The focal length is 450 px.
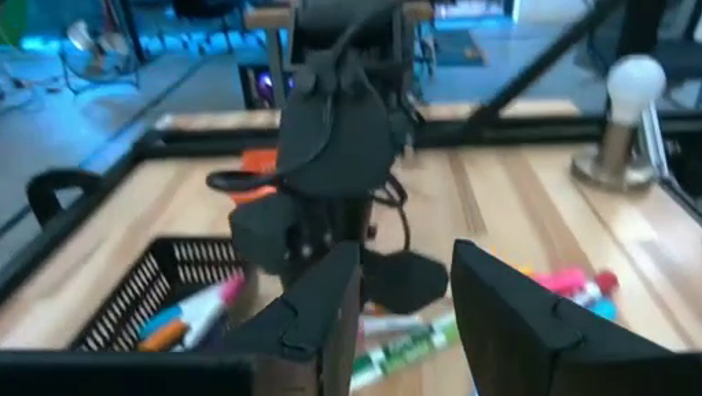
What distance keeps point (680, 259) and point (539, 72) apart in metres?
0.309

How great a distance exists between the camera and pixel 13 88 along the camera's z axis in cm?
380.8

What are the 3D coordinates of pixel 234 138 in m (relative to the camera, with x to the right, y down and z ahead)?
(-0.188, -0.097, 0.725)

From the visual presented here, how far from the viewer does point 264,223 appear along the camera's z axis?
0.276m

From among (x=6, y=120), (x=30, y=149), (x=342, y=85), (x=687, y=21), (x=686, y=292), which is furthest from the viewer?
(x=6, y=120)

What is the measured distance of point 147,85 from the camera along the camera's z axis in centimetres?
379.9

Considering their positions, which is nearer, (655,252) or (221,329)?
(221,329)

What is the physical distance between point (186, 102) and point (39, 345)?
10.782 ft

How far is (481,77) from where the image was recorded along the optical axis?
3.245 metres

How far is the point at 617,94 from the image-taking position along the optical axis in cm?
50.9

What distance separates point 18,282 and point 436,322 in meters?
0.423

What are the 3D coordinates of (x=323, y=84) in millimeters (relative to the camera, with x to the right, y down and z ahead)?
(-14, -59, 230)

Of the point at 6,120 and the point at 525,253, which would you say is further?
the point at 6,120

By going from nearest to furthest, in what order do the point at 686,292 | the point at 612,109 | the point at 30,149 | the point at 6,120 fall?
the point at 686,292 < the point at 612,109 < the point at 30,149 < the point at 6,120

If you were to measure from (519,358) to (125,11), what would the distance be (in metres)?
4.894

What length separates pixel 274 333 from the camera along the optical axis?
6.3 centimetres

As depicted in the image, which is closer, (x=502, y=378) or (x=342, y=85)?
(x=502, y=378)

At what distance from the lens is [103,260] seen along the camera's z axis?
0.495m

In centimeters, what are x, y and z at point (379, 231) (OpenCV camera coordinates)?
(3.3, 3.8, 50.1)

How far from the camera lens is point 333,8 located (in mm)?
284

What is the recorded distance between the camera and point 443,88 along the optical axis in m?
3.093

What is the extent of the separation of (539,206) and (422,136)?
8.30 inches

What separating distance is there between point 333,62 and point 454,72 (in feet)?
11.153
